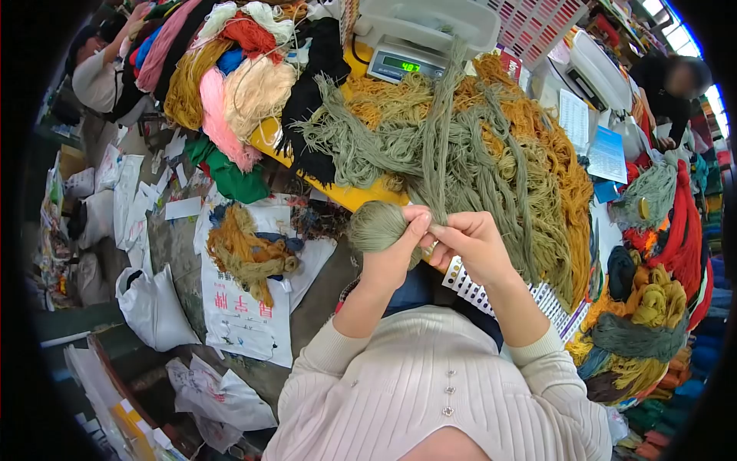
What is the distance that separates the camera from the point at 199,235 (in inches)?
39.01

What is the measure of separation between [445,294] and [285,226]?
0.763 m

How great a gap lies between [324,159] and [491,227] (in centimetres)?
31.7

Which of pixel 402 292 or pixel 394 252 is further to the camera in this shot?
pixel 402 292

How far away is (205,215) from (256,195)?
609 mm

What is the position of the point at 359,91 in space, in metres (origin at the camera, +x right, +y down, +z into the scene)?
(-0.046, -0.271, 0.424)

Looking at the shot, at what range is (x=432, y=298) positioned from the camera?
1.791 feet

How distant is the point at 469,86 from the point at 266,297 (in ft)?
3.640

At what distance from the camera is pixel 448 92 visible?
33.7 cm

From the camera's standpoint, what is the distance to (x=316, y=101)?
0.413 meters

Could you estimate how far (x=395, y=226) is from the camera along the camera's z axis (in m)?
0.242

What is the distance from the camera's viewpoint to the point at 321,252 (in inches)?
39.57

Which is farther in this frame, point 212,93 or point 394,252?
point 212,93

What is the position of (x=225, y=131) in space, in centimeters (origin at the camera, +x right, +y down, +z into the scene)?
(-33.4, -20.0, 39.3)

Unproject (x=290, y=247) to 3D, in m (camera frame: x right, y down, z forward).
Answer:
(-0.401, 0.099, 0.979)

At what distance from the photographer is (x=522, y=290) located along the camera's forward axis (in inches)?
9.20

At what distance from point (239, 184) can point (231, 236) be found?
0.416 metres

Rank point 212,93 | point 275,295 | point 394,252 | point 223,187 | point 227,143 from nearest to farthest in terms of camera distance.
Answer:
point 394,252 → point 212,93 → point 227,143 → point 223,187 → point 275,295

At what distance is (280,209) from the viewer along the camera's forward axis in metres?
1.007

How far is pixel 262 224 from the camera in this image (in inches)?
39.26

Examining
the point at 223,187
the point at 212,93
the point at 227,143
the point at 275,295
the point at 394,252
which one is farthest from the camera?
the point at 275,295

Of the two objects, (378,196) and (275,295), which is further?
(275,295)

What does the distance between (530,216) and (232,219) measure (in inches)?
46.02
